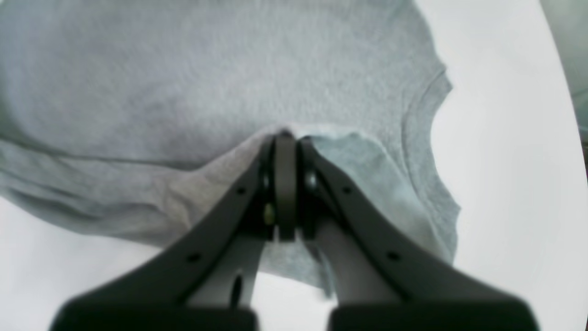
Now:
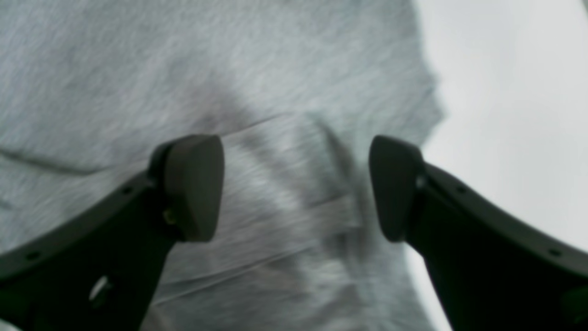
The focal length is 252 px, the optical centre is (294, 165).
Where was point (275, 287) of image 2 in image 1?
hidden
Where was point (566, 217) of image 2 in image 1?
[514, 157]
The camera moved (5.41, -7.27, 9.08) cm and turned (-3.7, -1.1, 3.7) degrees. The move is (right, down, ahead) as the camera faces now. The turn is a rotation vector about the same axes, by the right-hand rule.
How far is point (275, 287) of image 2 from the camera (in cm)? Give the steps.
Same point in image 1: hidden, so can't triangulate
Estimated depth ≈ 16.0 cm
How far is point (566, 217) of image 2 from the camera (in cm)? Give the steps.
Same point in image 1: (514, 157)
Lens distortion: small
With the camera's turn undone = (514, 157) rotated by (3.7, 1.1, -3.7) degrees = (523, 126)
Shift in y = 126 - 217 = -91 px
Pixels from centre = 126 - 165 = -39 px
Depth = (focal length * move down - pixels from centre * move ahead) / shift = (252 * (-7.27) - (-39) * 9.08) / (-91) = (-1832.04 - (-354.12)) / (-91) = -1477.92 / (-91) = 16.2 cm
